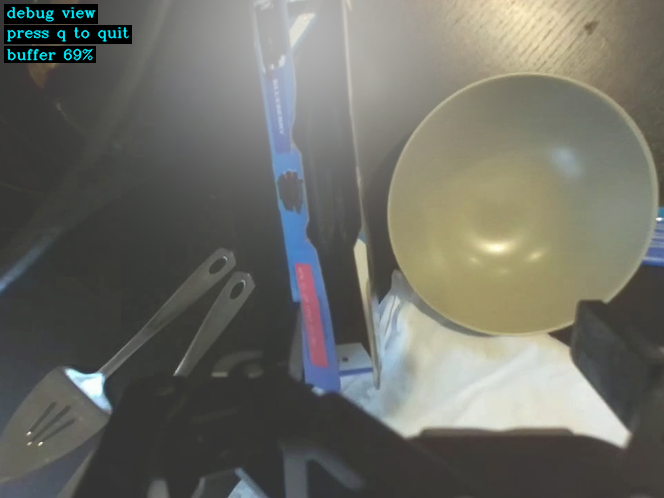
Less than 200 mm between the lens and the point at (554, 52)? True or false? False.
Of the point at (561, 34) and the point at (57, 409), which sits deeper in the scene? point at (57, 409)
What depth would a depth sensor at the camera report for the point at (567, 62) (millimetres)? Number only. 352
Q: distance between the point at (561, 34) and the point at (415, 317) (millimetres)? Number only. 222
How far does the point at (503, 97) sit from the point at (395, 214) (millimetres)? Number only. 99
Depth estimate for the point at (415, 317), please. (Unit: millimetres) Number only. 361
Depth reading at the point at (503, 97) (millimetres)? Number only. 316
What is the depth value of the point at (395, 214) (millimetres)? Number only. 331
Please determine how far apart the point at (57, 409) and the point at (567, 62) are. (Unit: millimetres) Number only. 478
